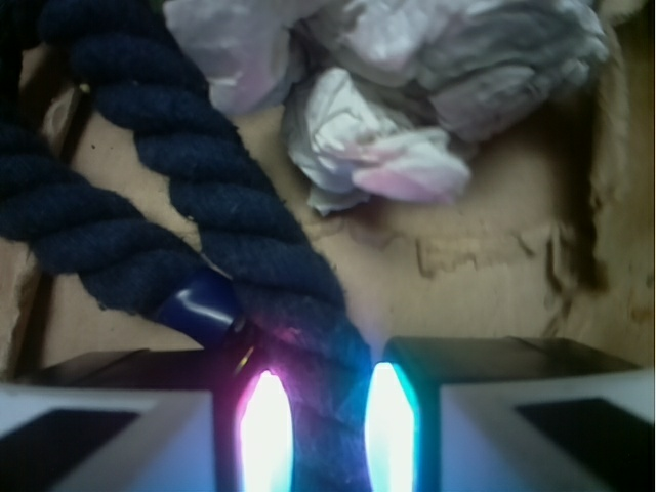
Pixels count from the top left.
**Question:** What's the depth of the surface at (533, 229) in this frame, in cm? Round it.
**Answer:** around 6 centimetres

